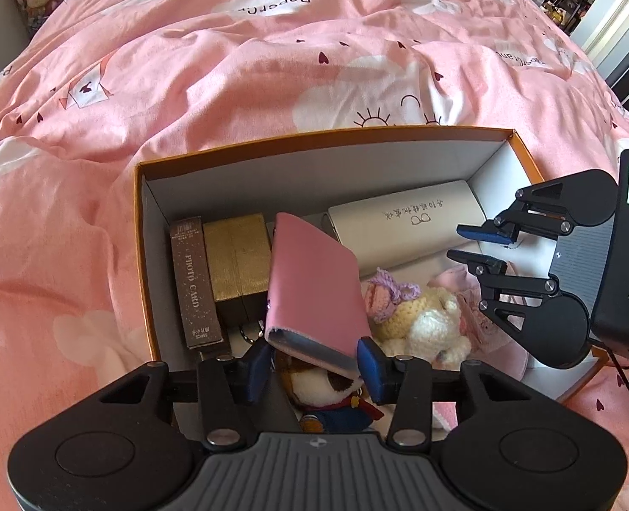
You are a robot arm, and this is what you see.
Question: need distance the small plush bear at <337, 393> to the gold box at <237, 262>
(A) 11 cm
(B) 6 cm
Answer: A

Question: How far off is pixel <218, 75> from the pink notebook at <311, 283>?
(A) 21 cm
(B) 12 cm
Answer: A

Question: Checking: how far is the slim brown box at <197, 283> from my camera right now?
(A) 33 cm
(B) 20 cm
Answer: B

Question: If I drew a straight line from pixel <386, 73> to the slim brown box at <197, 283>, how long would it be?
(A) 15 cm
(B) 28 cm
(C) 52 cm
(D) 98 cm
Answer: B

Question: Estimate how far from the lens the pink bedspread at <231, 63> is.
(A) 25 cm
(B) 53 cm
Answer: A

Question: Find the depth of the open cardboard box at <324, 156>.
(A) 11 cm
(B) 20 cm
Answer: B

